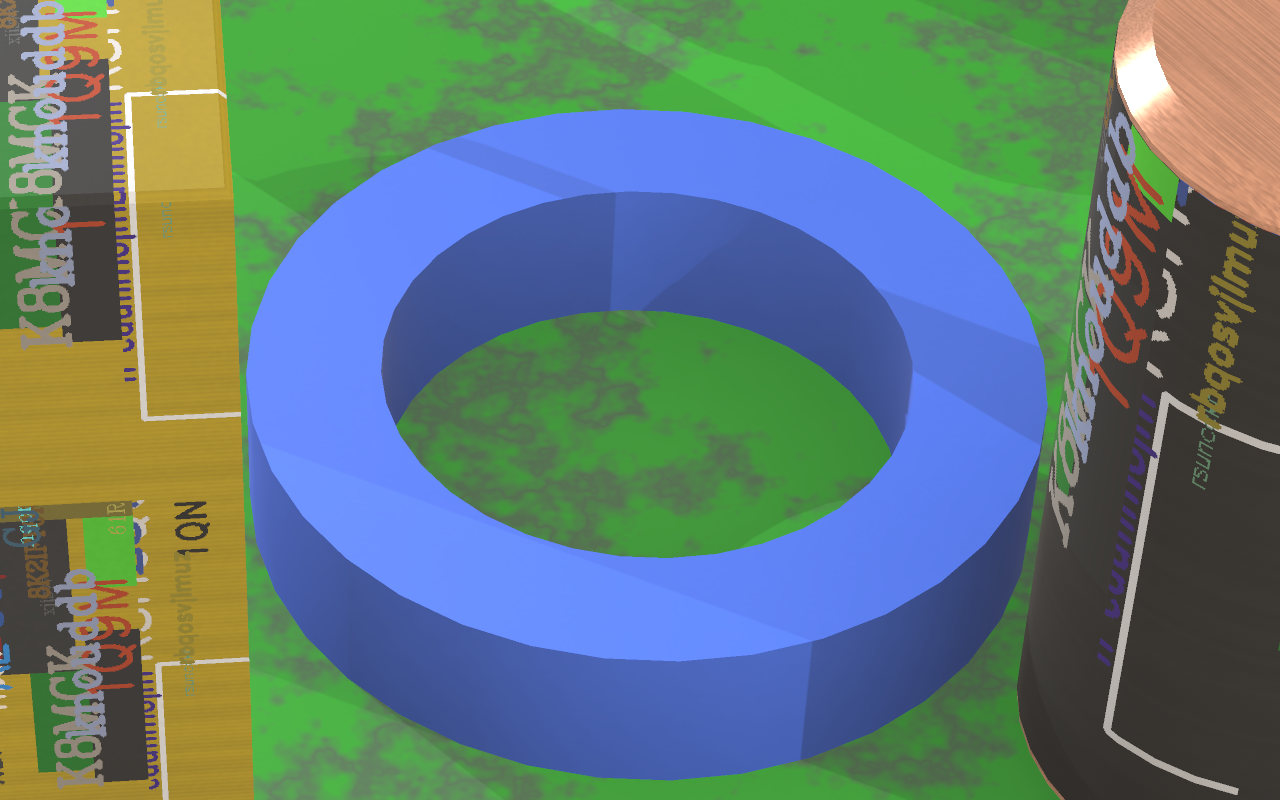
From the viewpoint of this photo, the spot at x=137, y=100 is 40.3 centimeters away.
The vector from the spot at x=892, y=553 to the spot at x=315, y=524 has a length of 7.9 centimeters.
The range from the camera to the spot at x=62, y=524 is 42.1 centimeters.
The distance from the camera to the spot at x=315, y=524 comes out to 57.4 centimeters.
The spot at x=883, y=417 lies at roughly 62.4 centimeters from the camera.
